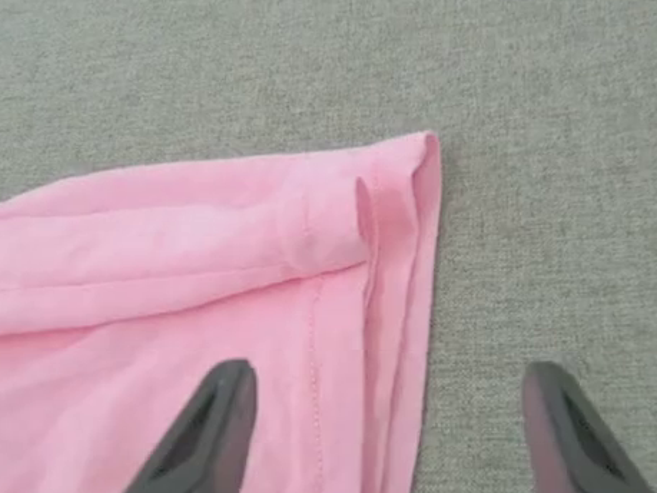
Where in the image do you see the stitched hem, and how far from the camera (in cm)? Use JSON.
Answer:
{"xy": [368, 323], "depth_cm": 18.6}

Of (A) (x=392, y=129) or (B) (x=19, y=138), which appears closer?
(A) (x=392, y=129)

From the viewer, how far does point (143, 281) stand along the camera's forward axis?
20.2 centimetres

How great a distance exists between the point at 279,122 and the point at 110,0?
0.433ft

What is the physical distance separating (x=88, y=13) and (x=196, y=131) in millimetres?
110

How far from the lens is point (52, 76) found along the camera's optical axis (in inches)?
12.05

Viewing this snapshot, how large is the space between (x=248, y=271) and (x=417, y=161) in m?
0.055

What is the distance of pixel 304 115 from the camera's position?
23.9 centimetres

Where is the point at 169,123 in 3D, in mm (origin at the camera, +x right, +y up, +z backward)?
(-55, 42, -261)

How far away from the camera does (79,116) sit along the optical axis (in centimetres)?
28.3

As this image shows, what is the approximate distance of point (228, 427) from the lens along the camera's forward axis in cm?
9.4

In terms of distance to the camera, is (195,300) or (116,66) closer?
(195,300)

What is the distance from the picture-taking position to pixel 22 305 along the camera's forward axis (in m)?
0.215

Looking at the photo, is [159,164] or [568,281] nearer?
[568,281]

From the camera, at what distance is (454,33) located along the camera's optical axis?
237mm

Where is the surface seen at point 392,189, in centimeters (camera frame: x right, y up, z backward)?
(1.8, 1.5, -19.5)

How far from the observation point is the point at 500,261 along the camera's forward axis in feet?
0.614

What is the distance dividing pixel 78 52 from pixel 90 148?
0.202ft
